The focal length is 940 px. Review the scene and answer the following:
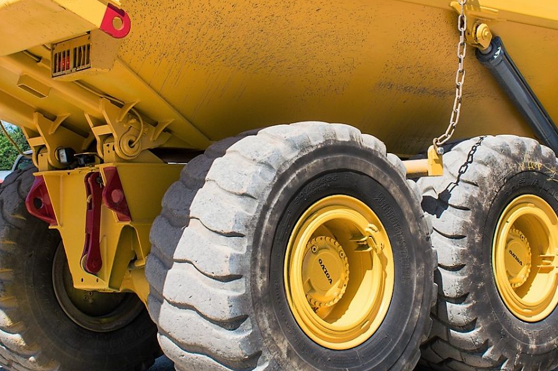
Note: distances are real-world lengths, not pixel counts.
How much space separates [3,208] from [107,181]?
1179mm

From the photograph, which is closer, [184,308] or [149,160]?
[184,308]

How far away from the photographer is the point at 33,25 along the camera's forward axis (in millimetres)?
3981

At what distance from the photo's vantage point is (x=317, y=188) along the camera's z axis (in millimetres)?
4543

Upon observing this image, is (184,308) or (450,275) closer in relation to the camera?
(184,308)

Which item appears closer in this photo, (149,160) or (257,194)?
(257,194)

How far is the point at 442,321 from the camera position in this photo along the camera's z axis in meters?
5.15

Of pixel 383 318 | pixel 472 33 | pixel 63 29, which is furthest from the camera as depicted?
pixel 472 33

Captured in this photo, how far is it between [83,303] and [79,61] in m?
2.13

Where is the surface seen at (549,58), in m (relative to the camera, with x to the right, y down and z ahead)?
(1.86, -0.87, 6.38)

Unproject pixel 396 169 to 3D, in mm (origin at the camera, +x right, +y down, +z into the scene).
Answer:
(615, -82, 4906)

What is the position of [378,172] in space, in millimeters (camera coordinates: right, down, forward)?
(504, -65, 4779)

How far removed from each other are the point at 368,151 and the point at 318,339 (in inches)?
37.9

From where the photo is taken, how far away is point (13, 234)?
226 inches

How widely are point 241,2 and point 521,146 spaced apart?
1992 millimetres

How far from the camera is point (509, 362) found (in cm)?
529

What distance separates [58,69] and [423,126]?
8.93ft

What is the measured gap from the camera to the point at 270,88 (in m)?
5.26

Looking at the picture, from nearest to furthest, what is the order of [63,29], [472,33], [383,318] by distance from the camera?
[63,29] < [383,318] < [472,33]

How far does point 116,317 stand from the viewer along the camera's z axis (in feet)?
20.0

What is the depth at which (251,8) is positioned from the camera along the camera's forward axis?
469 centimetres

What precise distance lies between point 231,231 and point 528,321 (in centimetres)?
222

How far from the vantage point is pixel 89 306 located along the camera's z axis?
6.00 metres
